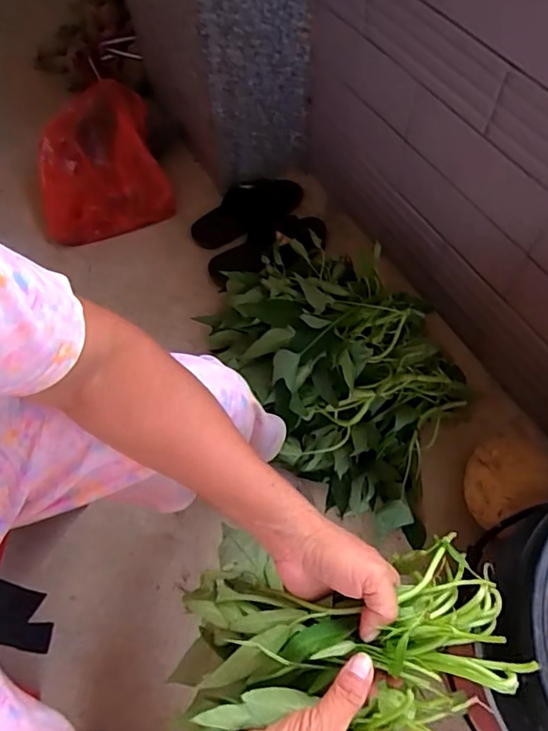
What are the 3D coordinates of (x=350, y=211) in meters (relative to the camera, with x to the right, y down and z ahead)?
(0.172, -0.349, 1.161)

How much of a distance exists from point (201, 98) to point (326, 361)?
0.603 meters

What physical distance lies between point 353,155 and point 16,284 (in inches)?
36.29

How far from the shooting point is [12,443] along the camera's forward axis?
44.3 cm

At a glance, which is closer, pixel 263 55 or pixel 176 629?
pixel 176 629

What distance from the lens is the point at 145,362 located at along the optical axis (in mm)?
371

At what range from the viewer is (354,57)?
92.1 cm

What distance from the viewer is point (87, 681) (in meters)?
0.714

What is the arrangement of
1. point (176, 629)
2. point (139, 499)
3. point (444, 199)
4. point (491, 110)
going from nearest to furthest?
point (139, 499), point (491, 110), point (176, 629), point (444, 199)

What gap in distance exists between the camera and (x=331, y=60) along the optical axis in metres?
0.981

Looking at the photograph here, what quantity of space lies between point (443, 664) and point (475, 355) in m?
0.725

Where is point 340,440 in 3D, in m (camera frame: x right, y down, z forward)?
(0.107, 0.119, 0.821)

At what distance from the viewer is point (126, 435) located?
375 millimetres

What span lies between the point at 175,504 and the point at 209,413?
8.03 inches

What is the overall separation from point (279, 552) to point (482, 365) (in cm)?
73.1

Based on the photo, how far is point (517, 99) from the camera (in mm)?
643

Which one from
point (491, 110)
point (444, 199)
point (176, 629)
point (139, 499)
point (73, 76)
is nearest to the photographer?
point (139, 499)

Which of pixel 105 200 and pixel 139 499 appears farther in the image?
pixel 105 200

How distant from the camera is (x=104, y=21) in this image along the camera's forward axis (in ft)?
4.370

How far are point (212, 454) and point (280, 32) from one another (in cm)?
87.6

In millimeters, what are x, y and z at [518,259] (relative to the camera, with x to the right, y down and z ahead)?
(382, -166, 802)

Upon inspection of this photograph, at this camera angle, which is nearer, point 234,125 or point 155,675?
point 155,675

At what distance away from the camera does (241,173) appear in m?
1.157
